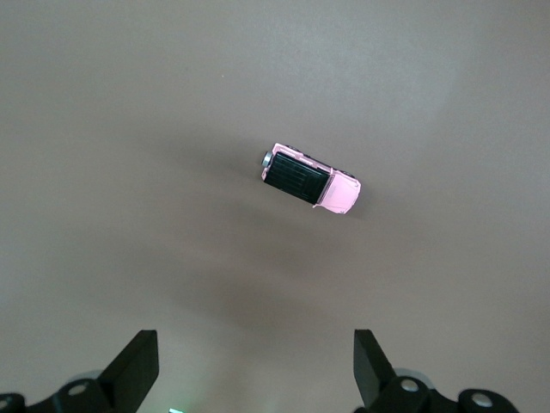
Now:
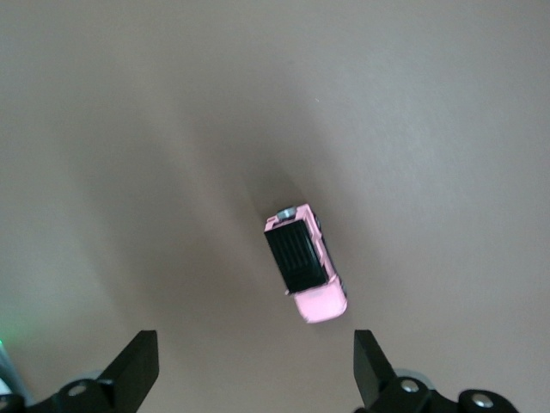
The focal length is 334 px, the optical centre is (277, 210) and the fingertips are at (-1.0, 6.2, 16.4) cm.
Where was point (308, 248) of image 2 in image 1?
[297, 165]
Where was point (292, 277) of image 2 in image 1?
[305, 192]
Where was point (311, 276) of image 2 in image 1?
[316, 180]
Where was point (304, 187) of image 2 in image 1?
[264, 135]
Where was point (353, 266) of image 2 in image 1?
[342, 155]
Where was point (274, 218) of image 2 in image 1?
[264, 170]
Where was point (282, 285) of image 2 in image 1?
[306, 204]
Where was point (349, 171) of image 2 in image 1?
[283, 99]
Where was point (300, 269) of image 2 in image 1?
[305, 182]
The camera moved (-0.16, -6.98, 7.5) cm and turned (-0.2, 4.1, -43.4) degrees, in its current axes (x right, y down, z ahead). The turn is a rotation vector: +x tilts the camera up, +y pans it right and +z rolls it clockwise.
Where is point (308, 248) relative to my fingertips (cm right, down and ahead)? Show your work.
Match in image 1: (297, 165)
Lens distortion: small
With the camera's turn undone = (297, 165) rotated by (0.2, -4.1, 43.4) degrees = (301, 181)
Disparity in y = 181 − 248 = -67 px
Pixels from centre = 181 − 210 = -29 px
Depth = (focal length × move down − pixels from centre × move ahead) ÷ disparity = (334 × (-6.98) − (-29) × 7.5) ÷ (-67) = (-2331.32 − (-217.5)) ÷ (-67) = -2113.82 ÷ (-67) = 31.5 cm
Right of the camera = (x − centre x) × depth ÷ focal length = (308 − 277) × 31.5 ÷ 334 = 2.9 cm
Down from the camera = (y − centre y) × depth ÷ focal length = (248 − 210) × 31.5 ÷ 334 = 3.6 cm
From the fingertips = (right, down, depth) − fingertips = (2.9, 3.6, 31.5) − (-1.0, 6.2, 16.4) = (3.9, -2.6, 15.1) cm
If I closed now, would that point be between the fingertips? no
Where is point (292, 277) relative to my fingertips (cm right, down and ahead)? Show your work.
Match in image 1: (305, 192)
Lens distortion: small
With the camera's turn undone = (305, 192) rotated by (0.2, -4.1, 43.4) degrees = (288, 206)
Disparity in y = 206 − 277 = -71 px
Pixels from centre = 206 − 210 = -4 px
Depth = (focal length × move down − pixels from centre × move ahead) ÷ disparity = (334 × (-6.98) − (-4) × 7.5) ÷ (-71) = (-2331.32 − (-30)) ÷ (-71) = -2301.32 ÷ (-71) = 32.4 cm
Right of the camera = (x − centre x) × depth ÷ focal length = (292 − 277) × 32.4 ÷ 334 = 1.5 cm
Down from the camera = (y − centre y) × depth ÷ focal length = (277 − 210) × 32.4 ÷ 334 = 6.5 cm
From the fingertips = (right, down, depth) − fingertips = (1.5, 6.5, 32.4) − (-1.0, 6.2, 16.4) = (2.5, 0.3, 16.0) cm
If I closed now, would that point be between the fingertips? no
